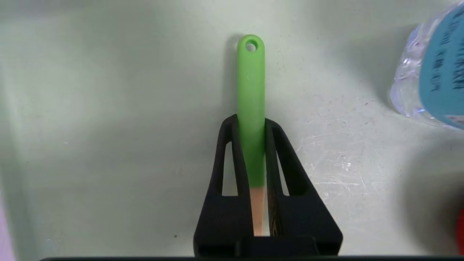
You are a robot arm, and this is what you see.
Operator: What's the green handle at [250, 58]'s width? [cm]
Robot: 1.4
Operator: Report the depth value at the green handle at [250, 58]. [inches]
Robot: 4.6
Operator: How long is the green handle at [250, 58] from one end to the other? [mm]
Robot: 78
